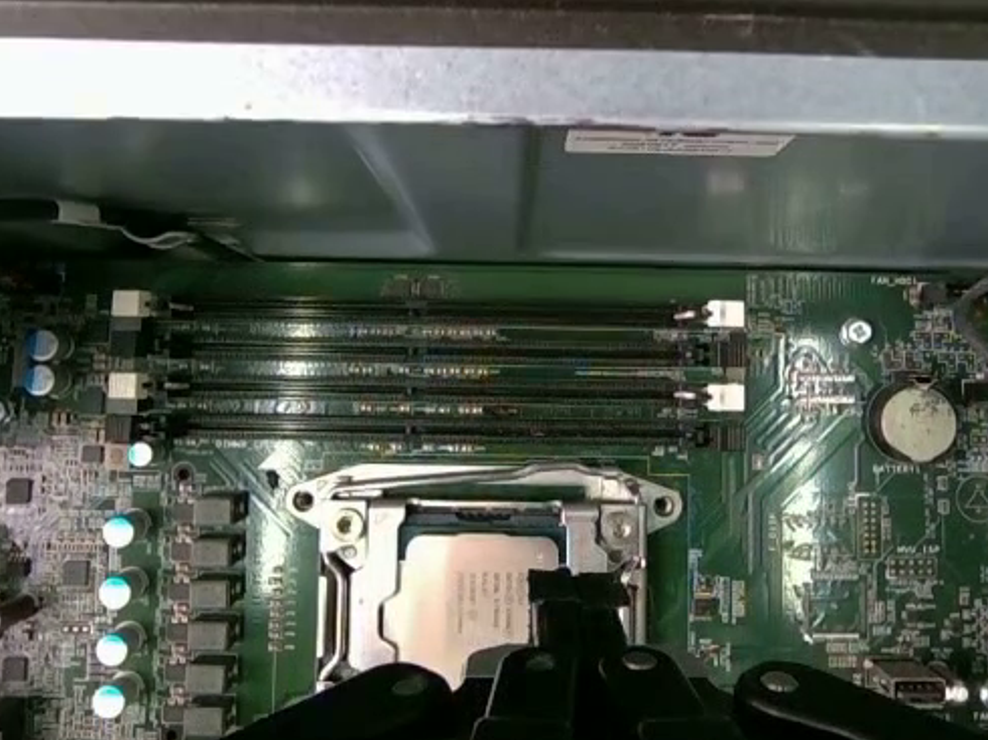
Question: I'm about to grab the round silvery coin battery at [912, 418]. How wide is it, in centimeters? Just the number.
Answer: 2.4

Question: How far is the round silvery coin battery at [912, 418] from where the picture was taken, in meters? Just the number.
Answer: 0.207

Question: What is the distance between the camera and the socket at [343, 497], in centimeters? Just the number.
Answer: 20.6

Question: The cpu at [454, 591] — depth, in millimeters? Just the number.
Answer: 199

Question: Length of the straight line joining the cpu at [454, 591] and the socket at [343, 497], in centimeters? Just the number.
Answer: 3.7

